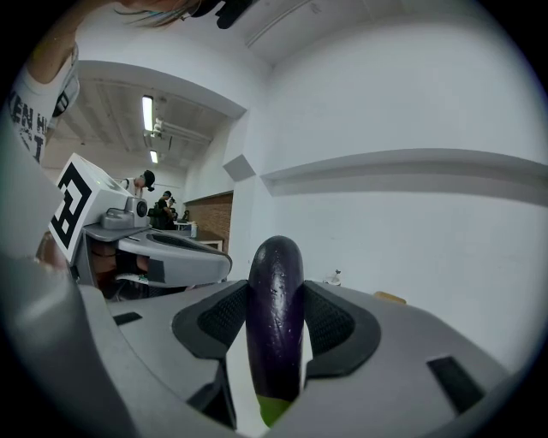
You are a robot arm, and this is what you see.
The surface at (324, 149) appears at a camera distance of 27 in.
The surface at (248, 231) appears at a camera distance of 43 in.
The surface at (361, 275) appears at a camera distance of 24 in.
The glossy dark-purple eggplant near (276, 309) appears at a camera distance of 3 in.
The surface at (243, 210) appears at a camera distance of 47 in.
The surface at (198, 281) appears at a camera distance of 4 in.
